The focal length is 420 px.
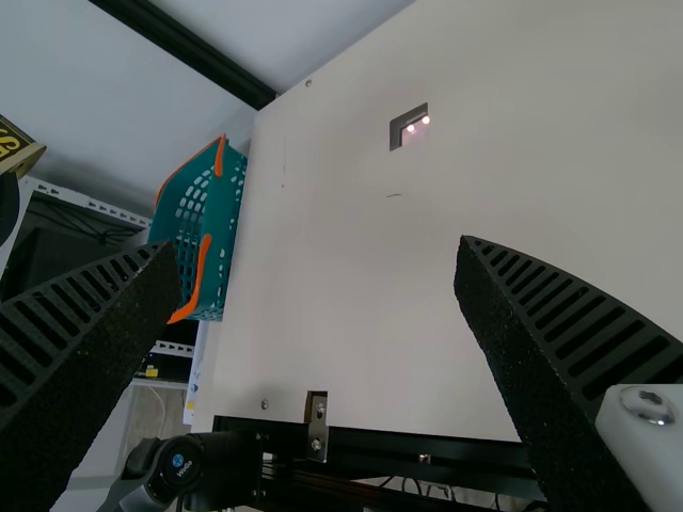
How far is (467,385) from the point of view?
0.402 meters

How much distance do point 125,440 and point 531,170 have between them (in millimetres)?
2791

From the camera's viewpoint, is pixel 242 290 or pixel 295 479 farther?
pixel 242 290

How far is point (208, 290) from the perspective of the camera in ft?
2.480

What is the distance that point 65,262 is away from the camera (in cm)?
124.9

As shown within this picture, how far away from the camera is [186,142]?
3.511 feet

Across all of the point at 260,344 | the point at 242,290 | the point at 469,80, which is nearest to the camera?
the point at 469,80

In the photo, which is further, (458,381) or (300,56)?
(300,56)

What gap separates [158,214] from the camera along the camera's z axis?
98.8cm

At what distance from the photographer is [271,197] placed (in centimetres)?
74.9

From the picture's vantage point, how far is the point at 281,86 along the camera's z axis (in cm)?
86.7

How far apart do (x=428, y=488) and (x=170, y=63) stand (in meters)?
0.852

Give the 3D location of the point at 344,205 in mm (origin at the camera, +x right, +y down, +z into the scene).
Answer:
(3, -72, 605)

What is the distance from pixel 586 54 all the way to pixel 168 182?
880mm

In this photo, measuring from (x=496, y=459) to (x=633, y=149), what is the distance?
11.71 inches

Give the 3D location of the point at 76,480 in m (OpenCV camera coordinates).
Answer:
(-1.438, 1.216, 2.240)

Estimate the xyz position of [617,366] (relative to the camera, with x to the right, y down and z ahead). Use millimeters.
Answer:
(45, 18, 68)

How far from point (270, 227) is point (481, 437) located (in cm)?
47.7

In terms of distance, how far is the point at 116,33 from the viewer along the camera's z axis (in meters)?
0.759

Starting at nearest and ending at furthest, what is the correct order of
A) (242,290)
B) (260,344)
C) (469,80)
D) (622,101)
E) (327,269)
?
(622,101) < (469,80) < (327,269) < (260,344) < (242,290)

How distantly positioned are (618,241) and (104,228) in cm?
144.6

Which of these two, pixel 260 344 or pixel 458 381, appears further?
pixel 260 344

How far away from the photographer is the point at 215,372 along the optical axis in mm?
708
